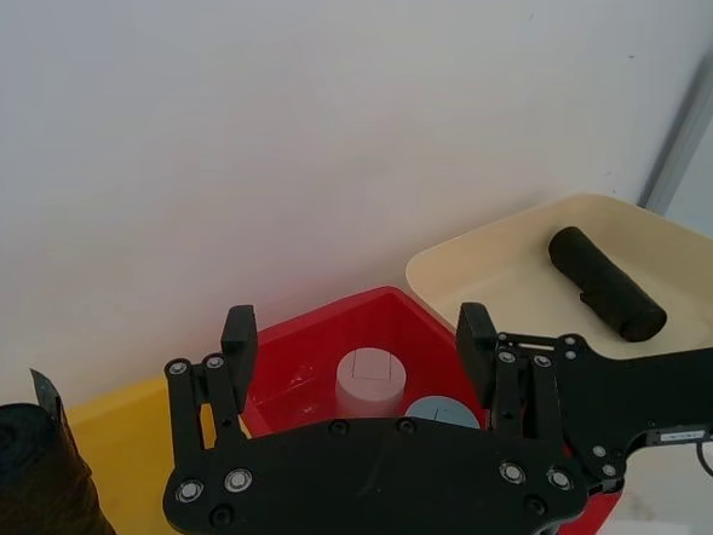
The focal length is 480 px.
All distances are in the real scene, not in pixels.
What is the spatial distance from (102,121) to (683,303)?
61.8 cm

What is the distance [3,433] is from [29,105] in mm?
187

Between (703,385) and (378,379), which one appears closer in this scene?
(703,385)

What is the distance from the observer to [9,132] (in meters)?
0.277

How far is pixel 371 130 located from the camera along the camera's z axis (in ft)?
1.398

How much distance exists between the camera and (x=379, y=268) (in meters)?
0.525

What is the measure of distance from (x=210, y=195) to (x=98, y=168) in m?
0.080

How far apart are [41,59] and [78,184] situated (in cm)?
7.5

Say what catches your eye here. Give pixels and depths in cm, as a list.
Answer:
- plain black roll [604,283]: 52.8 cm

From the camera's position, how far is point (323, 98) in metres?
0.384

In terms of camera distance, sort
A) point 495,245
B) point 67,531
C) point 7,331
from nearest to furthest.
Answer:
point 67,531 < point 7,331 < point 495,245

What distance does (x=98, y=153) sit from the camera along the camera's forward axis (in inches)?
12.17

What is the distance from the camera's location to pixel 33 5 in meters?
0.257

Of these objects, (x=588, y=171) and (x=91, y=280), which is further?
(x=588, y=171)

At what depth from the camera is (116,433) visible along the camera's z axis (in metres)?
0.331

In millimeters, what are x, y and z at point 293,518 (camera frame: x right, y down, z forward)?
(-12, 49, 92)

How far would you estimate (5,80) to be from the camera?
0.265 meters

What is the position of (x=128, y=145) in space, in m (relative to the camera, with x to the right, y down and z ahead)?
(-0.151, -0.081, 0.317)
